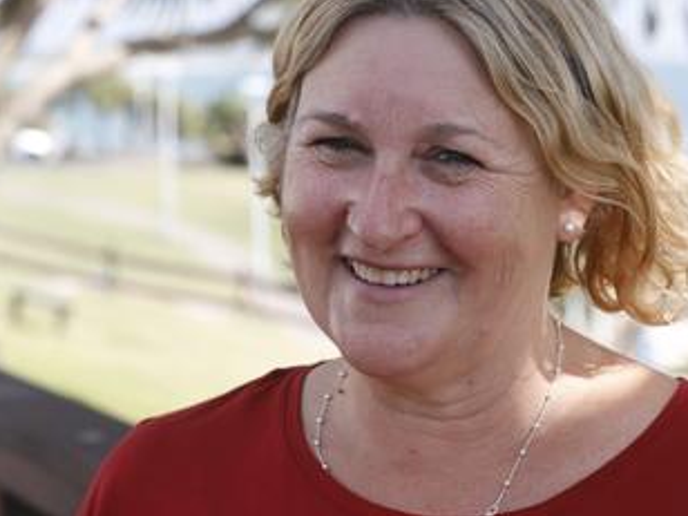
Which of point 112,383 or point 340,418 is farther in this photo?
point 112,383

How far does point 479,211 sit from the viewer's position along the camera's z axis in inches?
53.7

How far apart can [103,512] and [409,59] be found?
0.51m

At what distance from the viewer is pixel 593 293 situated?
160 cm

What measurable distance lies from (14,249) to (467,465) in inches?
1030

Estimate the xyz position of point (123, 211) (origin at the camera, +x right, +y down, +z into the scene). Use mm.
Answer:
(-5354, -1141, 42573)

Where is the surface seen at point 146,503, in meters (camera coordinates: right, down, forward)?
(-0.18, 0.22, 1.55)

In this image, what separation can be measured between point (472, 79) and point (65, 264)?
23685 mm

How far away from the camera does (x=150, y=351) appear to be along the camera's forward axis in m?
14.9

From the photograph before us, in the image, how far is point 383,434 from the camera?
4.94ft

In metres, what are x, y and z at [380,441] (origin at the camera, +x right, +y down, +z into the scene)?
(0.03, 0.16, 1.50)

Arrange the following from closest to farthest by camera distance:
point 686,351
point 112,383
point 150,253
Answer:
point 112,383
point 686,351
point 150,253

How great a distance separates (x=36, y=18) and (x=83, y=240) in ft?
87.3

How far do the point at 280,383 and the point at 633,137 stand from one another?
44 centimetres

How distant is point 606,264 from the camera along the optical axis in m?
1.55

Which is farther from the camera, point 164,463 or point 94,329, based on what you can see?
point 94,329

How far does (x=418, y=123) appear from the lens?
1345mm

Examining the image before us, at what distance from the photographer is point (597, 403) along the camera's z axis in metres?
1.45

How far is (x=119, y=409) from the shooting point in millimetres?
10572

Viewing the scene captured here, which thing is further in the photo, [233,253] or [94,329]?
[233,253]

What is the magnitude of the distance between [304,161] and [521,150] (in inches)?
7.3

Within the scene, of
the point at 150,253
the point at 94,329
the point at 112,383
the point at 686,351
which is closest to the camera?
the point at 112,383

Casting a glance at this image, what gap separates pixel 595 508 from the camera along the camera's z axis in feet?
4.42
